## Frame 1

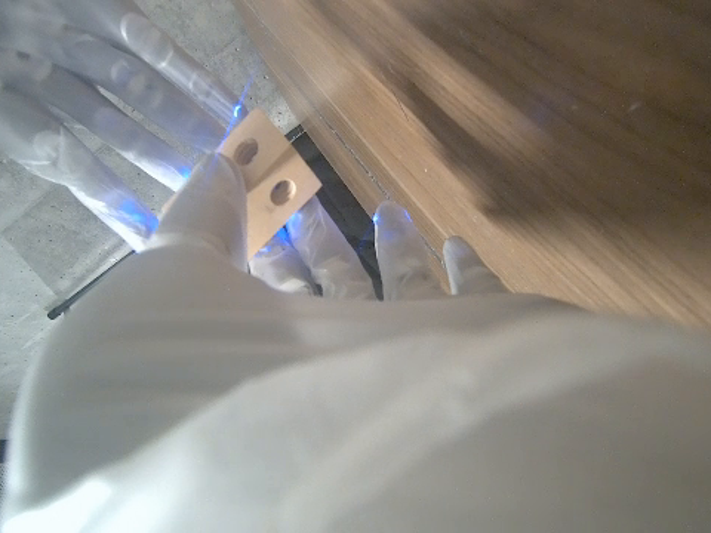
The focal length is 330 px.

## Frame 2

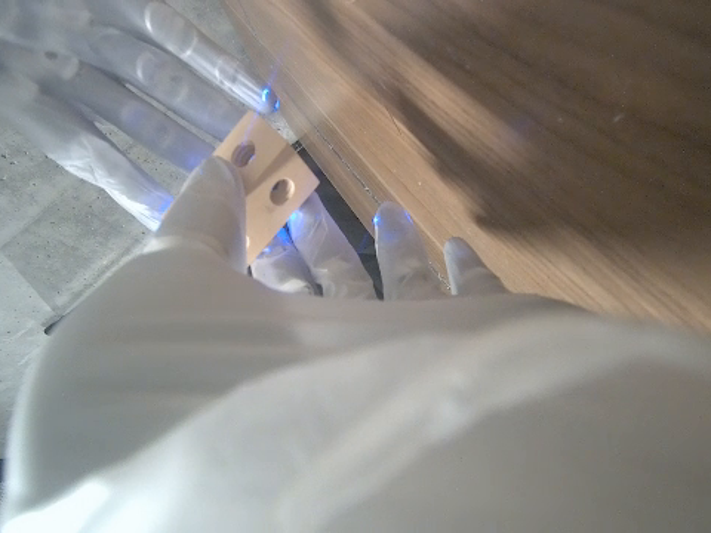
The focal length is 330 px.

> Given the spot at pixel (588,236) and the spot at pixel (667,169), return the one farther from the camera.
the spot at pixel (588,236)
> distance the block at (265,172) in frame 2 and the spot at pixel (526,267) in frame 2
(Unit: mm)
about 141 millimeters
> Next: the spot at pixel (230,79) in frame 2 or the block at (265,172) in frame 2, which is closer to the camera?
the block at (265,172) in frame 2
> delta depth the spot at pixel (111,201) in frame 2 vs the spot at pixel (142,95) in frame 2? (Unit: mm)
about 601 millimeters
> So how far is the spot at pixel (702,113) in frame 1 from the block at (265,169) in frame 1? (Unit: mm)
about 123 millimeters
